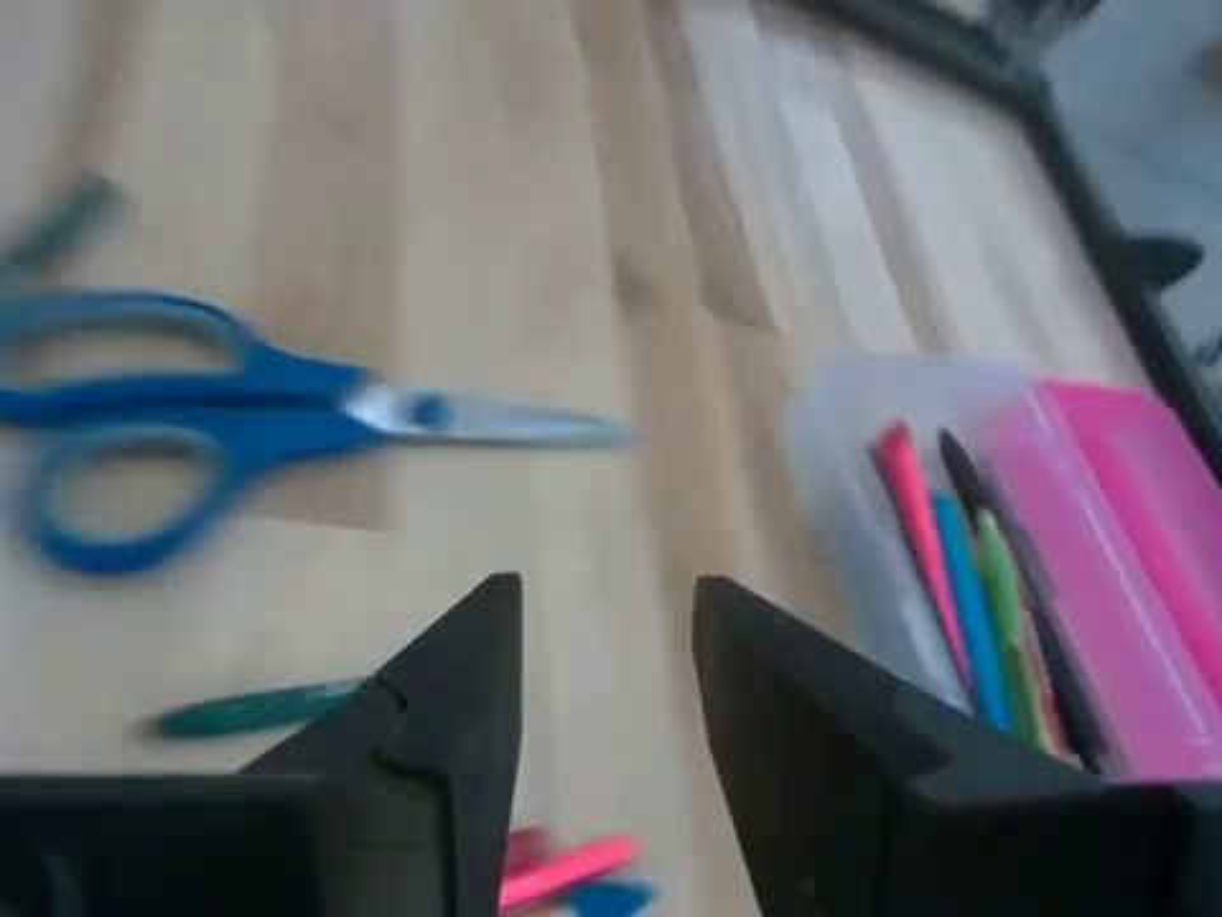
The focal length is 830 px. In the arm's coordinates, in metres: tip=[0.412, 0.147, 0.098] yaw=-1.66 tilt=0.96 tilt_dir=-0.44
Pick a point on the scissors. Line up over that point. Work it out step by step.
Scissors: pixel (260, 416)
Going straight down, the gripper lands at: (363, 753)
Gap right in the image: about -0.039 m
Gap up in the image: about 0.080 m
Image right, in the arm's axes = (cos(yaw), sin(yaw)) = (cos(-1.66), sin(-1.66)) = (-0.089, -0.996)
Image up, in the arm's axes = (-sin(yaw), cos(yaw)) = (0.996, -0.089)
Move = gap right * image right + gap up * image up = -0.039 * (-0.089, -0.996) + 0.080 * (0.996, -0.089) = (0.083, 0.032) m
New position = tip + move = (0.412, 0.147) + (0.083, 0.032) = (0.495, 0.179) m
Distance to move = sqrt(0.083^2 + 0.032^2) = 0.089 m
Already lined up (within 0.02 m)? 0.089 >= 0.02, so no
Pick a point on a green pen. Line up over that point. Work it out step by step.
Green pen: pixel (260, 711)
Going straight down, the gripper lands at: (363, 753)
Gap right in the image: about -0.026 m
Gap up in the image: about 0.006 m
Image right, in the arm's axes = (cos(yaw), sin(yaw)) = (cos(-1.66), sin(-1.66)) = (-0.089, -0.996)
Image up, in the arm's axes = (-sin(yaw), cos(yaw)) = (0.996, -0.089)
Move = gap right * image right + gap up * image up = -0.026 * (-0.089, -0.996) + 0.006 * (0.996, -0.089) = (0.008, 0.025) m
New position = tip + move = (0.412, 0.147) + (0.008, 0.025) = (0.420, 0.172) m
Distance to move = sqrt(0.008^2 + 0.025^2) = 0.026 m
Already lined up (within 0.02 m)? 0.026 >= 0.02, so no
